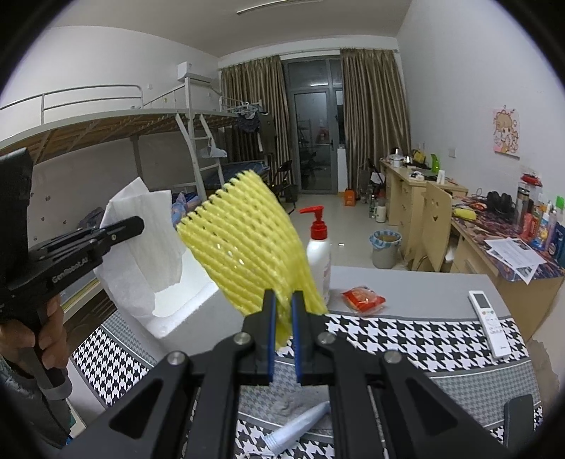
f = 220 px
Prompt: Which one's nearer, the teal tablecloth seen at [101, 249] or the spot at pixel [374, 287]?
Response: No teal tablecloth in view, so I can't say.

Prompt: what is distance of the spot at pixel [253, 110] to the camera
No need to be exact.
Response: 276 cm.

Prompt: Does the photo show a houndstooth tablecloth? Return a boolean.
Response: True

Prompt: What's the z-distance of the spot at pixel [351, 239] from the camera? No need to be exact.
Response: 226 cm.

